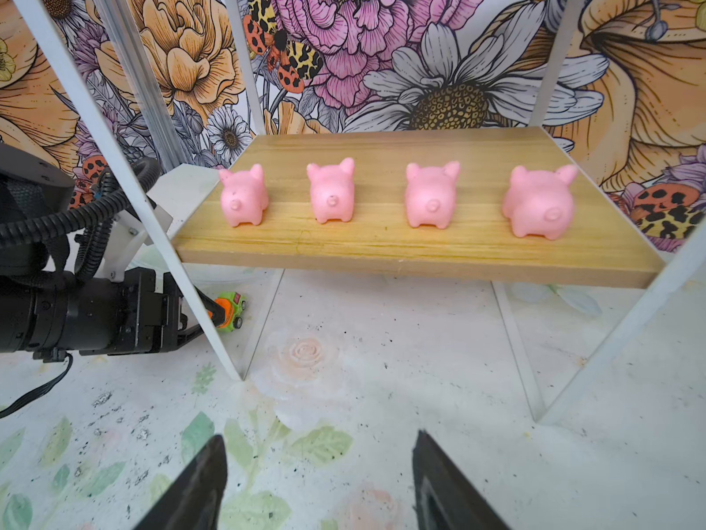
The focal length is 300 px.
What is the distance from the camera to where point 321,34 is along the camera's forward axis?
46.0cm

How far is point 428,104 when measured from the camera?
1.513ft

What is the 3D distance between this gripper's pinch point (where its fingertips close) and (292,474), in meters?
0.19

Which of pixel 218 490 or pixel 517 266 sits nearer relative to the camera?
pixel 218 490

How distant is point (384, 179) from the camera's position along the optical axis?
0.25 meters

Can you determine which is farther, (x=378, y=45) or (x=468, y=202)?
(x=378, y=45)

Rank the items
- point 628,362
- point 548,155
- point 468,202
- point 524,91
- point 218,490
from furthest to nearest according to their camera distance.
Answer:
point 524,91
point 628,362
point 548,155
point 468,202
point 218,490

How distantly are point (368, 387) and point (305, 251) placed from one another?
0.17 metres

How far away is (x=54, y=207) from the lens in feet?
0.53

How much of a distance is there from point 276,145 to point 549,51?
33.5cm

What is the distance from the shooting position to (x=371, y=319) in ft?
1.16

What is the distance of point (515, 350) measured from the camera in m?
0.33

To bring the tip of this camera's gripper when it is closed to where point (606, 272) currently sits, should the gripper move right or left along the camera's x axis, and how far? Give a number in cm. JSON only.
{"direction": "right", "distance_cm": 14.3}

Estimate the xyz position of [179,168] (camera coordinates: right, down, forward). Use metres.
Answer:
(-0.413, -0.212, 0.671)

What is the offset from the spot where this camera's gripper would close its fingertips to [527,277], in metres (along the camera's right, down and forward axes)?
(0.108, -0.048, 0.087)

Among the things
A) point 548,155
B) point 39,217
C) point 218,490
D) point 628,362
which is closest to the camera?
point 218,490

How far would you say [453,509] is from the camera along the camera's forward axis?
6.6 cm

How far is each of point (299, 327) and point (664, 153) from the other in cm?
47.1

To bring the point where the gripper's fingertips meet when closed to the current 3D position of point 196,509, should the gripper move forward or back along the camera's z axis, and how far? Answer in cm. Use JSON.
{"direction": "back", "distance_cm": 2.8}

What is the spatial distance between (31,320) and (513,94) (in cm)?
54.1

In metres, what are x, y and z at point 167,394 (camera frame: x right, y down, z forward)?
(-0.193, 0.126, 0.283)

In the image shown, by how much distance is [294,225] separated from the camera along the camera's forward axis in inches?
8.13

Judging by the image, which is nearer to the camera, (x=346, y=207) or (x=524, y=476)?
(x=346, y=207)

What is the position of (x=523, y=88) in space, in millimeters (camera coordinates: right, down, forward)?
(211, -207, 412)

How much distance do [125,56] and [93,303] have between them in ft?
2.06

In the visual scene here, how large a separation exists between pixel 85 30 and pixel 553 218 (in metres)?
0.80

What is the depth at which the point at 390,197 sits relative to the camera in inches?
8.99
